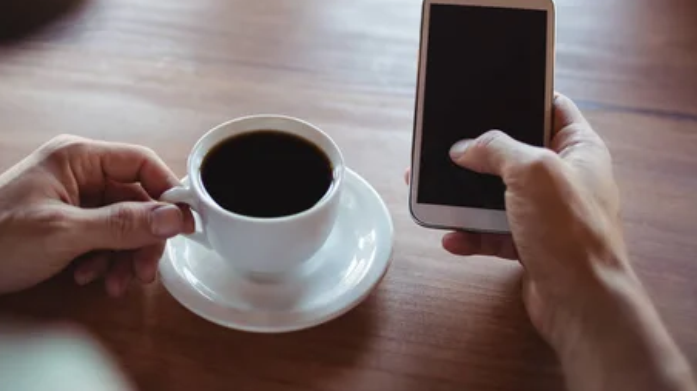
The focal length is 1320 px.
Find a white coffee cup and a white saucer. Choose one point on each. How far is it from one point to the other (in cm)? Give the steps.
White coffee cup: at (259, 231), depth ≈ 80.0 cm
White saucer: at (299, 290), depth ≈ 84.9 cm
Gap across the image ≈ 4.9 cm
Depth gap = 84.9 - 80.0 = 4.9 cm
Straight-line distance = √(gap across the image² + depth gap²) = √(4.9² + 4.9²) = 6.9 cm
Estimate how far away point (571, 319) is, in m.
0.789
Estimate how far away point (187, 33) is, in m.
1.089
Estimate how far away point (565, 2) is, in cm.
110.5
